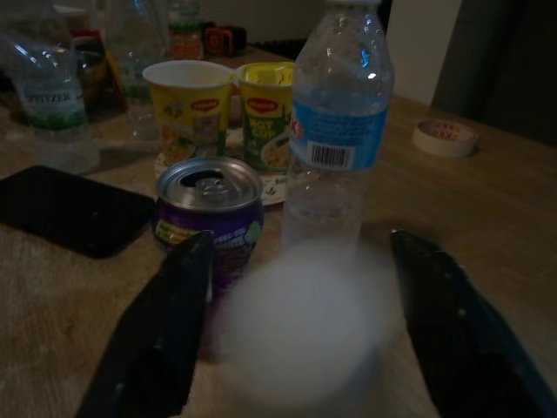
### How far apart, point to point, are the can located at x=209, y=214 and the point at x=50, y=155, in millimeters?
290mm.

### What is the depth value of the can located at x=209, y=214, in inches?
6.3in.

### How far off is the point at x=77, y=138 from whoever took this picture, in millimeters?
362mm.

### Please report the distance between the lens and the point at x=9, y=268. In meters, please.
0.255m.

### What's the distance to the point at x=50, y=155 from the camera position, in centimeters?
35.9cm.

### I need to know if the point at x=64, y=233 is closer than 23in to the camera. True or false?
True.

